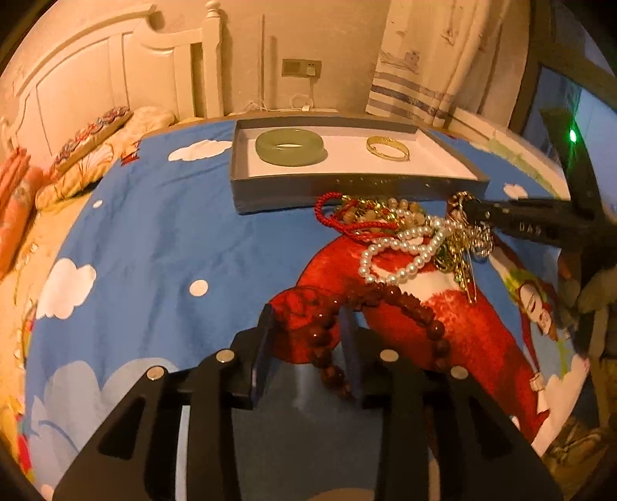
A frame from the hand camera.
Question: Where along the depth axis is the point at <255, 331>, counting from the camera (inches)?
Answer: The camera is 3.7 inches from the point at <255, 331>.

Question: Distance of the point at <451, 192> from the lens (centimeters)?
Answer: Around 22.1 centimeters.

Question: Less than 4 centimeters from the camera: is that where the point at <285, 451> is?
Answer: no

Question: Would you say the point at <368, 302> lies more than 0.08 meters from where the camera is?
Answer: yes

